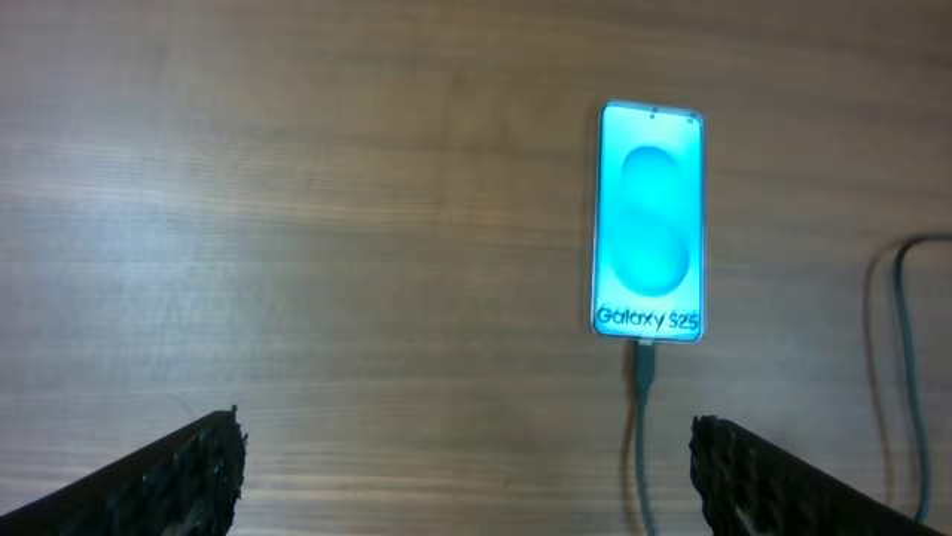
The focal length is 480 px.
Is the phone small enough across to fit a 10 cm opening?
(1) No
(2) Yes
2
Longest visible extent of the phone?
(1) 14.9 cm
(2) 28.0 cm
1
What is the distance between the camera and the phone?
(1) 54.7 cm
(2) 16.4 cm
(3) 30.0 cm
3
